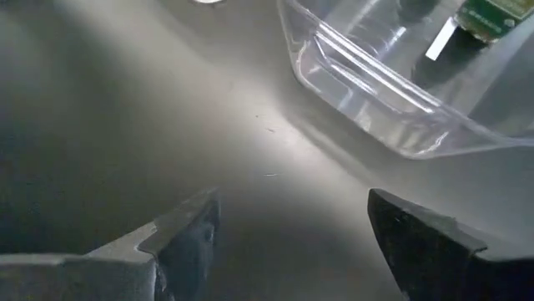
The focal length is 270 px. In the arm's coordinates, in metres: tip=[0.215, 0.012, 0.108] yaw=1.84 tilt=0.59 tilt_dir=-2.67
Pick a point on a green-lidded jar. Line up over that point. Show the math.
Green-lidded jar: pixel (488, 17)
Where the gripper would land: (301, 206)
Offset right in the picture ≈ 0.150 m
Offset up in the picture ≈ 0.145 m
Picture right, in the arm's axes = (cos(yaw), sin(yaw)) = (cos(1.84), sin(1.84)) = (-0.266, 0.964)
Picture up, in the arm's axes = (-sin(yaw), cos(yaw)) = (-0.964, -0.266)
Move = offset right × picture right + offset up × picture up = 0.150 × (-0.266, 0.964) + 0.145 × (-0.964, -0.266) = (-0.180, 0.106) m
New position = tip + move = (0.215, 0.012) + (-0.180, 0.106) = (0.035, 0.118) m
Length of the move = √((-0.180)² + 0.106²) = 0.209 m
Lined up to begin with (within 0.02 m)? 0.209 ≥ 0.02, so no
